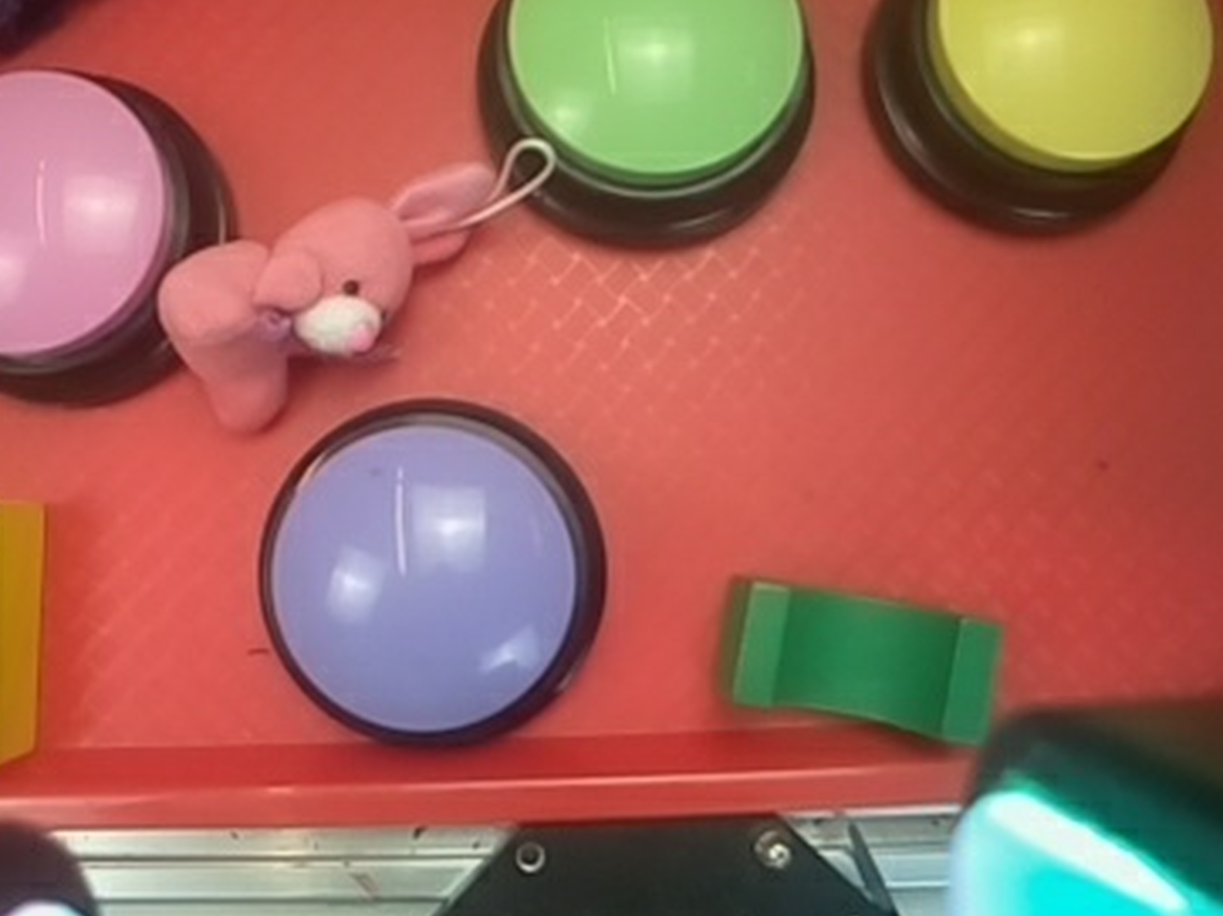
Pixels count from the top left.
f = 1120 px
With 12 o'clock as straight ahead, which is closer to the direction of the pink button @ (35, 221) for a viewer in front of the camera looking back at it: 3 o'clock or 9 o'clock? 3 o'clock.
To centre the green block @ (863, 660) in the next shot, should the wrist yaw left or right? Right.
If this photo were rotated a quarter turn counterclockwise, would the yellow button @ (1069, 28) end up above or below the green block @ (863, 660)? Above.
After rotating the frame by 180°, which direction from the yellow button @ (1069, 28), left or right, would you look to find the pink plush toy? Right.
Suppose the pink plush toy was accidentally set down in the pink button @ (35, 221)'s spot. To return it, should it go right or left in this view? Right.
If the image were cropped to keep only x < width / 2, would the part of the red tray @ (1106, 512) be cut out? Yes.
